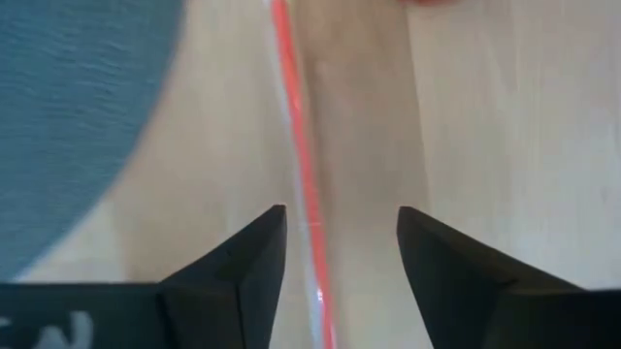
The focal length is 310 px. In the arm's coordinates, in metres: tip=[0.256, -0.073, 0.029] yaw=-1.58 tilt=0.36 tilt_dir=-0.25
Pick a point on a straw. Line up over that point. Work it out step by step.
Straw: pixel (299, 165)
Spot straight below the gripper: (317, 205)
Offset right in the image ≈ -0.010 m
Offset up in the image ≈ 0.022 m
Image right, in the arm's axes = (cos(yaw), sin(yaw)) = (cos(-1.58), sin(-1.58)) = (-0.009, -1.000)
Image up, in the arm's axes = (-sin(yaw), cos(yaw)) = (1.000, -0.009)
Move = offset right × image right + offset up × image up = -0.010 × (-0.009, -1.000) + 0.022 × (1.000, -0.009) = (0.022, 0.010) m
Goal = tip + move = (0.256, -0.073) + (0.022, 0.010) = (0.278, -0.063) m
Length of the move = √(0.022² + 0.010²) = 0.024 m
Already lined up (within 0.02 m)? 0.024 ≥ 0.02, so no
